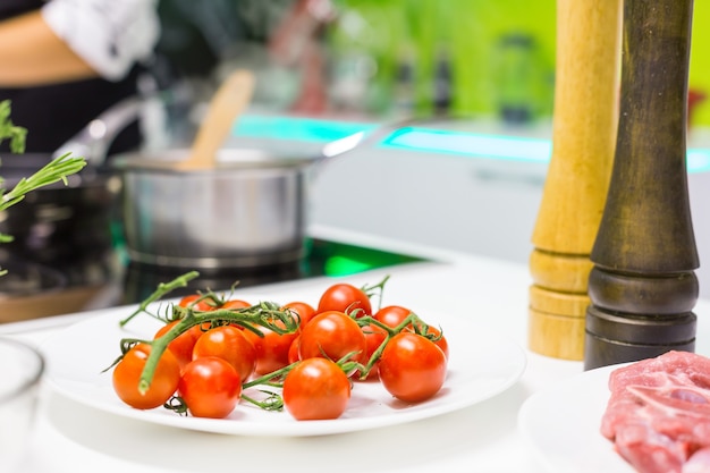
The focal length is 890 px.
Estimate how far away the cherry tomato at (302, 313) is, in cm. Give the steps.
Endpoints: (288, 302), (306, 323)
Physical span: about 2.3 cm
Apparent span = sqrt((306 - 288)^2 + (323 - 302)^2) = 28 px
Distance = focal length * physical span / apparent span = 890 * 2.3 / 28 = 73.1 cm
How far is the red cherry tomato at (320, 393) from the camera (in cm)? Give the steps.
Endpoints: (282, 389), (350, 389)
Physical span: about 4.4 cm
Apparent span = 350 - 282 = 68 px
Distance = focal length * physical span / apparent span = 890 * 4.4 / 68 = 57.6 cm
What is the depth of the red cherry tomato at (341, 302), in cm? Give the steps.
Endpoints: (317, 305), (371, 310)
Physical span: about 4.5 cm
Apparent span = sqrt((371 - 317)^2 + (310 - 305)^2) = 54 px
Distance = focal length * physical span / apparent span = 890 * 4.5 / 54 = 74.2 cm
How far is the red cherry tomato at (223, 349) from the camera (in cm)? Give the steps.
Endpoints: (197, 339), (254, 364)
Physical span: about 4.5 cm
Apparent span = sqrt((254 - 197)^2 + (364 - 339)^2) = 62 px
Distance = focal length * physical span / apparent span = 890 * 4.5 / 62 = 64.6 cm
